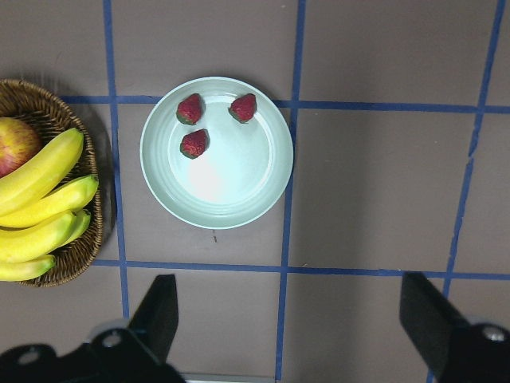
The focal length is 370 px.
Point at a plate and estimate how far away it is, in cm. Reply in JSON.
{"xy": [232, 183], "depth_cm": 50.0}
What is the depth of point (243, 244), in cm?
53.0
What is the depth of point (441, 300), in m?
0.119
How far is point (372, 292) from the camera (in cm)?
54.5
